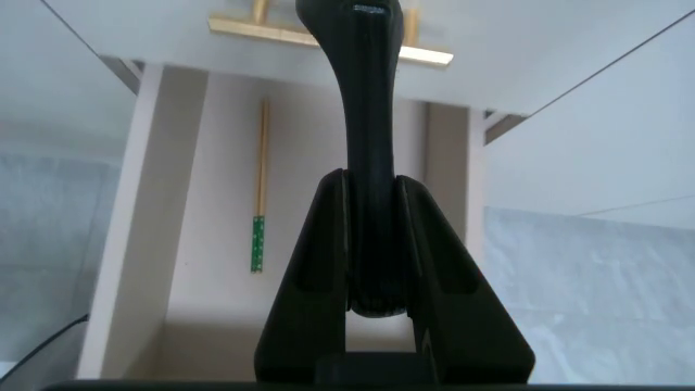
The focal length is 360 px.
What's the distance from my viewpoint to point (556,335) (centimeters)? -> 88.7 cm
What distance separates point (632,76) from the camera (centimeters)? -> 32.2 cm
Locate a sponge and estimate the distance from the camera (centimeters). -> This image doesn't seem to have a sponge in it.
